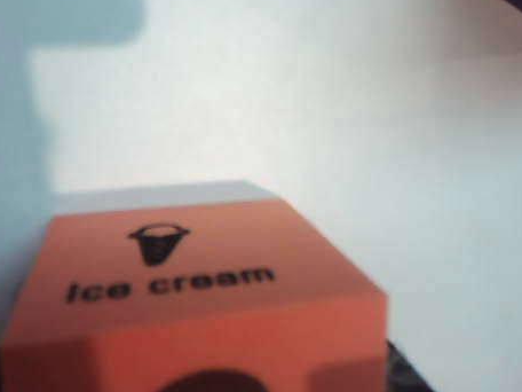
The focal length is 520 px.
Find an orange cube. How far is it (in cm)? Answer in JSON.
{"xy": [211, 307], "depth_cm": 6.6}
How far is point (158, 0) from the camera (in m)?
0.105
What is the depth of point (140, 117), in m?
0.108
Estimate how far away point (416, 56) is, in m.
0.121
